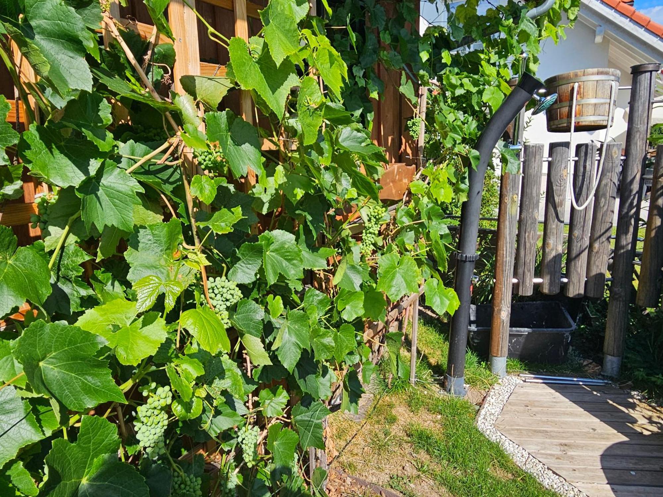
What's the depth of the black outdoor shower pipe at (471, 226) in this frame, in centimeters? Number only.
390
Tell me which of the black plastic tub at (526, 331) and the hanging wooden bucket at (583, 99) sits nearer to the lens.
hanging wooden bucket
Work out how far the wooden log post at (504, 271) is from the camera's viewpoint. [centimeters] Number only.
423
Please determine whether the surface at (70, 312) is closer to the camera than the white rope at (602, 152). (Y/N)
Y
So is the surface at (549, 413) further from the camera than 200 centimeters, would you say? (Y/N)
Y
What's the range from the camera to the surface at (584, 217), in centimeters? Number only.
431
does the camera sit more than 600 centimeters from the surface at (593, 192)
(Y/N)
N
Distance from the black outdoor shower pipe at (471, 226) to the wooden log post at (504, 271), in centimeters? Number only.
53
